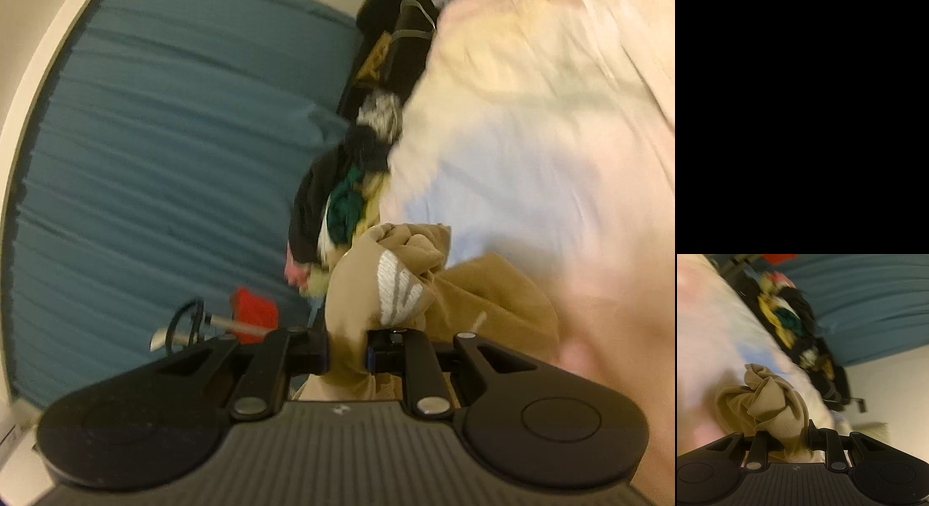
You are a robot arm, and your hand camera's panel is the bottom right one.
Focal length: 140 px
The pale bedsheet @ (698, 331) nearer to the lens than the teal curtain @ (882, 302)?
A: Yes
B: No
A
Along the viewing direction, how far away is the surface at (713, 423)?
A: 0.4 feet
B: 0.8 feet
B
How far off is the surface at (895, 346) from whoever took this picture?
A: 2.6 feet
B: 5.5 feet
B
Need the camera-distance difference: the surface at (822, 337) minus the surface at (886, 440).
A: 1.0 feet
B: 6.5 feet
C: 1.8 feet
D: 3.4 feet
C
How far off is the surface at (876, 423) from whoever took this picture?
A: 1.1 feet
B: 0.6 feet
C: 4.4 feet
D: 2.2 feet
C
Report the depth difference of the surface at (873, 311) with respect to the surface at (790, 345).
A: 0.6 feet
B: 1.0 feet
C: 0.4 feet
A
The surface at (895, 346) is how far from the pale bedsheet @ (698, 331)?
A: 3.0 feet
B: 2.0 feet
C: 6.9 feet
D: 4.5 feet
C
